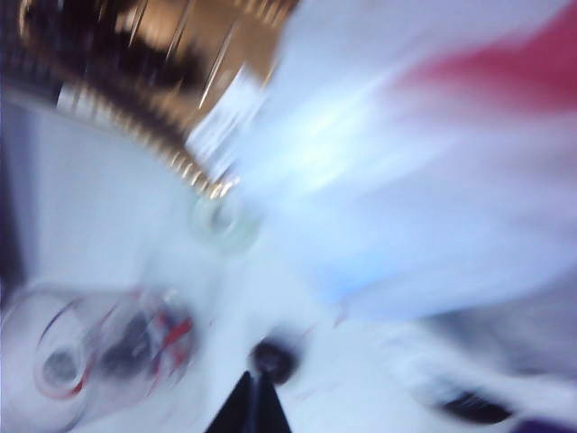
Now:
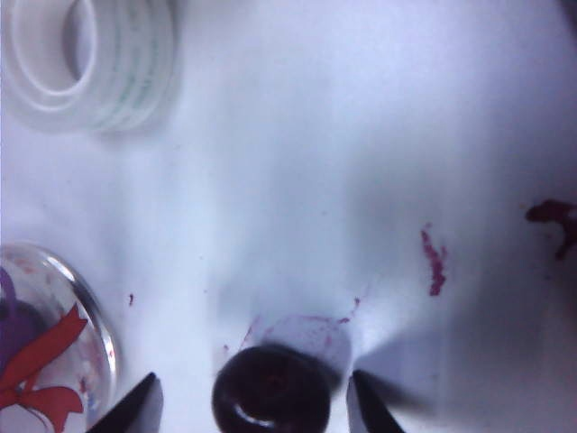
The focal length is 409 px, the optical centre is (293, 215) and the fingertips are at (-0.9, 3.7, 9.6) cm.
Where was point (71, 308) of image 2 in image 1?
[185, 320]
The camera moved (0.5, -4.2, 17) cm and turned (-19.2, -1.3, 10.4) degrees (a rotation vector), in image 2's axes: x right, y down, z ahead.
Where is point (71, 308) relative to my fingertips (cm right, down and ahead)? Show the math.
Same point in image 1: (185, 320)
Lens distortion: small
Corrected for the turn = (185, 320) rotated by (19.2, 1.3, -10.4) degrees = (206, 197)
Parallax in x = 206 - 71 = 135 px
Pixels from centre = 206 - 293 = -87 px
Depth = (focal length * move right - pixels from centre * move ahead) / parallax = (409 * 0.5 - (-87) * 17) / 135 = (204.5 - (-1479)) / 135 = 1683.5 / 135 = 12.5 cm
Right of the camera = (x - centre x) * depth / focal length = (71 - 293) * 12.5 / 409 = -6.8 cm
Down from the camera = (y - centre y) * depth / focal length = (308 - 215) * 12.5 / 409 = 2.8 cm
Offset = (right, down, depth) - fingertips = (-6.8, 2.8, 12.5) - (-0.9, 3.7, 9.6) = (-5.9, -0.9, 2.9) cm
Between the fingers? no
